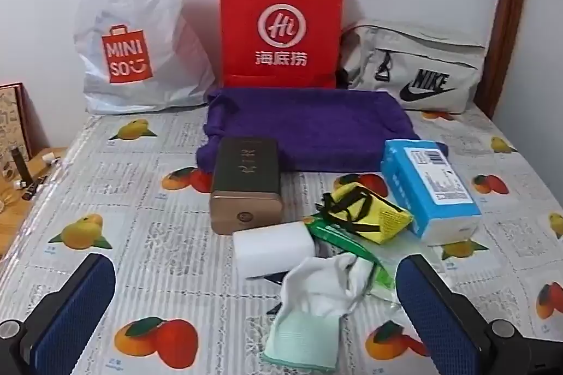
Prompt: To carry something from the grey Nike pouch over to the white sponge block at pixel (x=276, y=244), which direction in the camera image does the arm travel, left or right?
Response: left

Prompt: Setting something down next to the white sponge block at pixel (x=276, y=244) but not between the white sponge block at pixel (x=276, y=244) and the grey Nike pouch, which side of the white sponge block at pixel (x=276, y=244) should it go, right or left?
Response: left

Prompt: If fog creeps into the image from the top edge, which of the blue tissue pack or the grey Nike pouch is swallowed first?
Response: the grey Nike pouch

